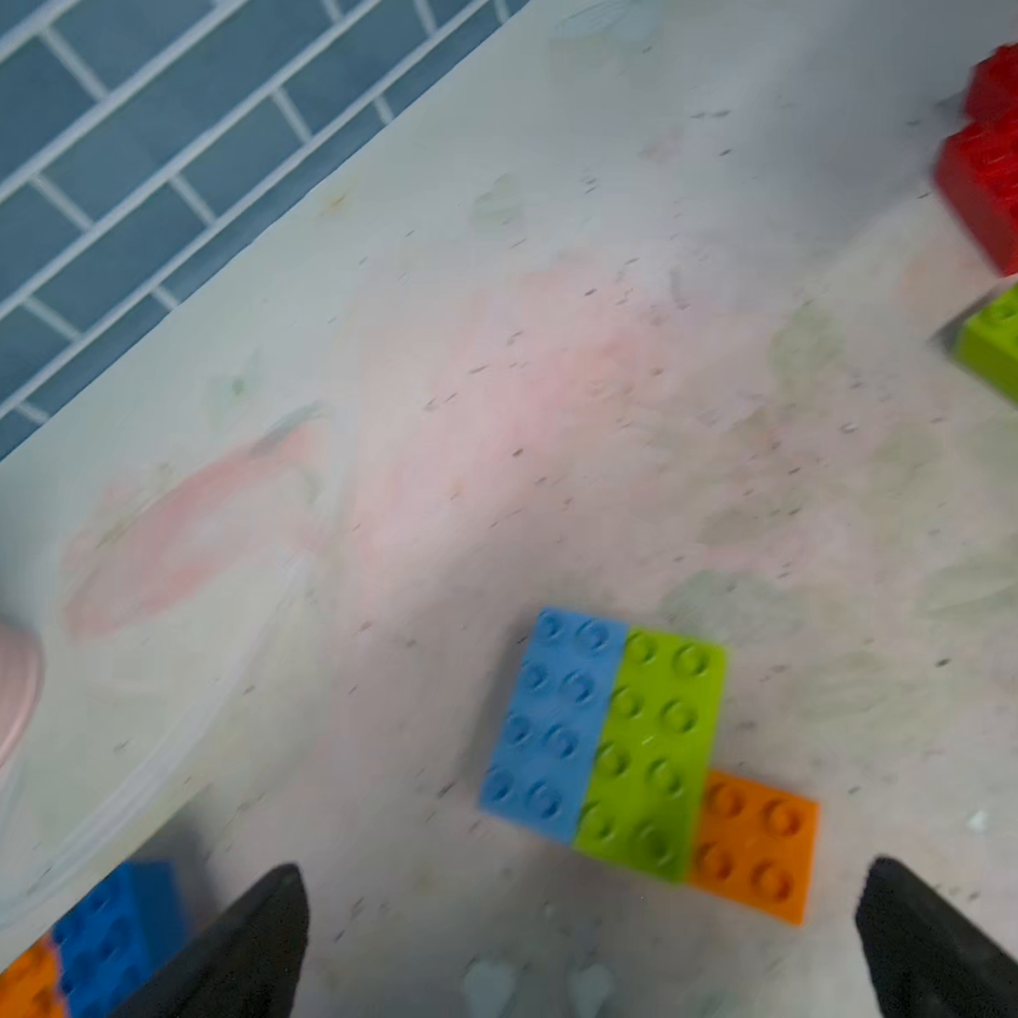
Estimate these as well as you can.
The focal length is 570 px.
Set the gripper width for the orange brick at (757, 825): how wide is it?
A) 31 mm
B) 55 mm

A) 31 mm

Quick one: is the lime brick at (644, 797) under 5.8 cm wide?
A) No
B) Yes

B) Yes

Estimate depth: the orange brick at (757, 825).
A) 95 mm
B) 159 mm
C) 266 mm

B) 159 mm

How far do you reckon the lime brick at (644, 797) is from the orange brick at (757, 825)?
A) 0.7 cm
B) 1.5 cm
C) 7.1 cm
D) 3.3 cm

D) 3.3 cm

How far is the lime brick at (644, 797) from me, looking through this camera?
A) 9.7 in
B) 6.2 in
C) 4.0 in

B) 6.2 in

